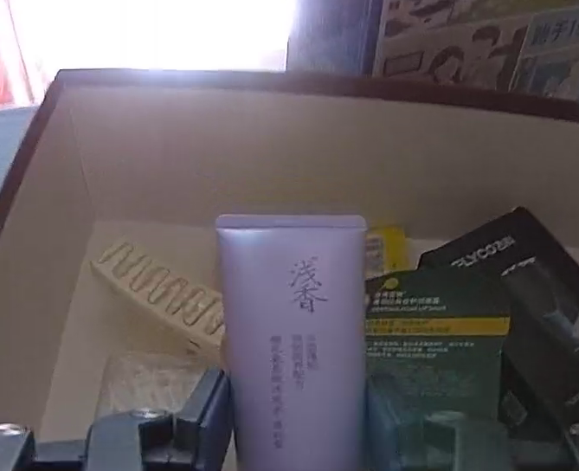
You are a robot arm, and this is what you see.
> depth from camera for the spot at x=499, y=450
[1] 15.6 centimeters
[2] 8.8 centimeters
2
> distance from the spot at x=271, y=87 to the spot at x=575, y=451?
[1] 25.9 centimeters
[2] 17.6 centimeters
1
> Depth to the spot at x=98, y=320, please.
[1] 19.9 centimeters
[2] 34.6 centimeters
2
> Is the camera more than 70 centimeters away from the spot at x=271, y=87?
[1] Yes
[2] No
2
